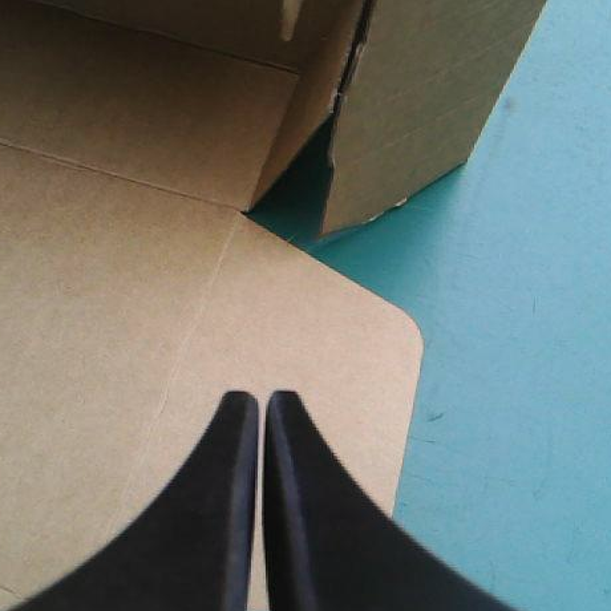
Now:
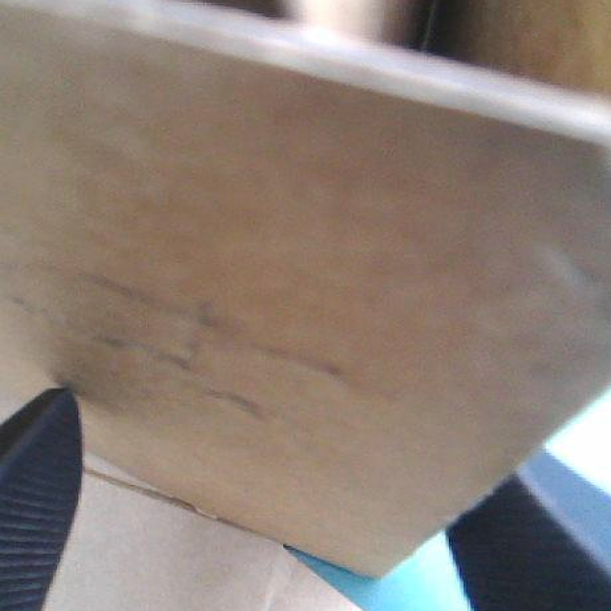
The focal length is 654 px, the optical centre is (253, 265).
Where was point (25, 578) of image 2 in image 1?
on the gripper
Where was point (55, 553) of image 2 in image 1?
on the gripper
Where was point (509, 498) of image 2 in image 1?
on the gripper
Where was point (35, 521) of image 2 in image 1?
on the gripper
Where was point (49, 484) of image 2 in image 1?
on the gripper
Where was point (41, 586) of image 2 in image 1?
on the gripper
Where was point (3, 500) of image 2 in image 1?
on the gripper
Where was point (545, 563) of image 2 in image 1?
on the gripper
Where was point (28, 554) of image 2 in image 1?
on the gripper
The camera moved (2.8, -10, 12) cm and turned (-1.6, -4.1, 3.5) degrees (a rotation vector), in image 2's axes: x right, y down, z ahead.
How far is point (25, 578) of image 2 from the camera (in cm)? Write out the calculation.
In image 1: it moves with the camera, so can't triangulate
Depth ≈ 9.7 cm
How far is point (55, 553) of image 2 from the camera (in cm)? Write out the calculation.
In image 1: it moves with the camera, so can't triangulate
Depth ≈ 10.9 cm
